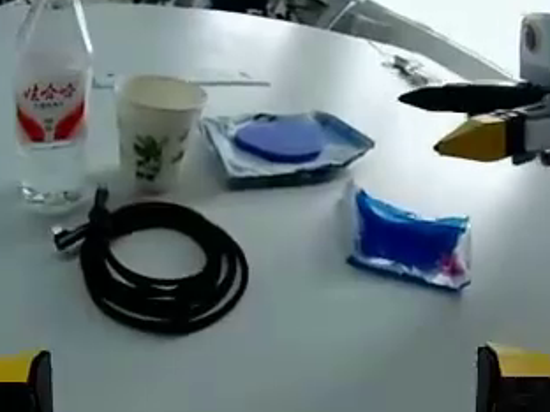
1. Suppose a cable pulls the white paper cup and the blue disc toward the lens at the same speed. Does the blue disc arrive first?
no
2. Should a centred tool travel towards or away from the left side of the frame to grab the blue tissue pack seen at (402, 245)?
away from
3. Starting at the blue tissue pack in the picture, which horizontal direction leads toward the blue disc, left or right?
left
4. If the blue disc were moved halfway toward the white paper cup, would it then be right of the white paper cup in the camera's view?
yes
5. Suppose the image were accidentally flipped top-to-bottom. On which side of centre would the white paper cup then be, right or left?
left
6. For an observer way out past the white paper cup and the blue disc, facing the camera, which would be the foreground object, the blue disc or the white paper cup?
the blue disc
